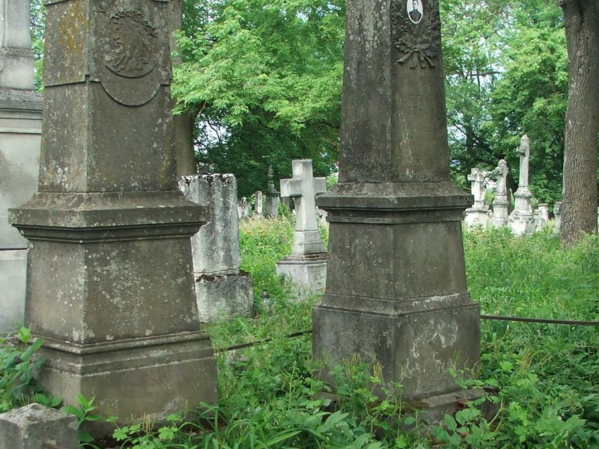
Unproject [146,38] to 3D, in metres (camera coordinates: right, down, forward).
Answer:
(-0.90, -1.09, 4.85)

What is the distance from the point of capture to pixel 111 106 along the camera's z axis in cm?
469

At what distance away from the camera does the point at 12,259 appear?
775cm

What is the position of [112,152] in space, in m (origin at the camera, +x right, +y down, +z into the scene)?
(-1.05, -0.41, 4.69)

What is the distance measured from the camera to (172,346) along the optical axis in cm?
477

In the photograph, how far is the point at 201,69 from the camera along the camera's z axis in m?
23.7

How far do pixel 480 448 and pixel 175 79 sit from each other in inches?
799

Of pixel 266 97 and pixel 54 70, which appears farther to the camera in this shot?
pixel 266 97

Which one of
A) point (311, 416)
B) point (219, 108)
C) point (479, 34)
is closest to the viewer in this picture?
point (311, 416)

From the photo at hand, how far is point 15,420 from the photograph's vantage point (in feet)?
11.1

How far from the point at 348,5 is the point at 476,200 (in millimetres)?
19871

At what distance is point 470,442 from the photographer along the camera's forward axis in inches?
180

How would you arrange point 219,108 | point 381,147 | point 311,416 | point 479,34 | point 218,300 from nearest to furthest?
1. point 311,416
2. point 381,147
3. point 218,300
4. point 219,108
5. point 479,34

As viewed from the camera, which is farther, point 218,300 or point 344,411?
point 218,300

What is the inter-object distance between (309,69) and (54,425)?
74.2 ft

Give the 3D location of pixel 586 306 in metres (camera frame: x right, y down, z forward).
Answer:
(2.81, 0.81, 8.02)

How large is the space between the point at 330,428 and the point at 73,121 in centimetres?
223

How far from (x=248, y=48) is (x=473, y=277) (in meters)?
14.6

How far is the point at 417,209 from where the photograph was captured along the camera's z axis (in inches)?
213

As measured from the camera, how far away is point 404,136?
5.52 meters

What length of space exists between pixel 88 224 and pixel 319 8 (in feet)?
71.8

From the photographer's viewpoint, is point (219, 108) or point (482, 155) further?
point (482, 155)

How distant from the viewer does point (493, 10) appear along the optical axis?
126 feet
